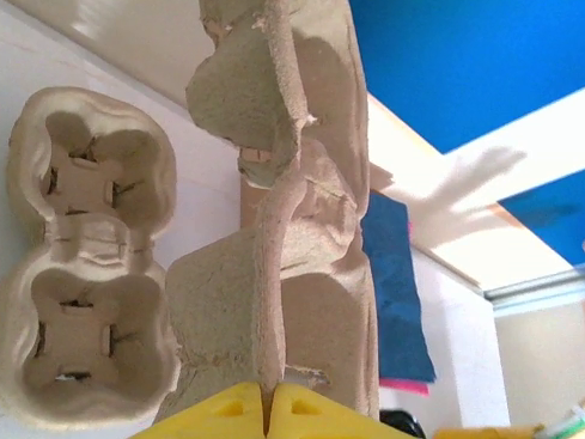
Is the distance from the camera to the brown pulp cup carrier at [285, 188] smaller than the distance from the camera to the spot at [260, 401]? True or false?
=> false
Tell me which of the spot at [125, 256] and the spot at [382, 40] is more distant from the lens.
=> the spot at [382, 40]
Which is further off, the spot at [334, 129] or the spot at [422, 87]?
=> the spot at [422, 87]
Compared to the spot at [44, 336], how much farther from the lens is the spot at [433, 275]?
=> 44.9 cm
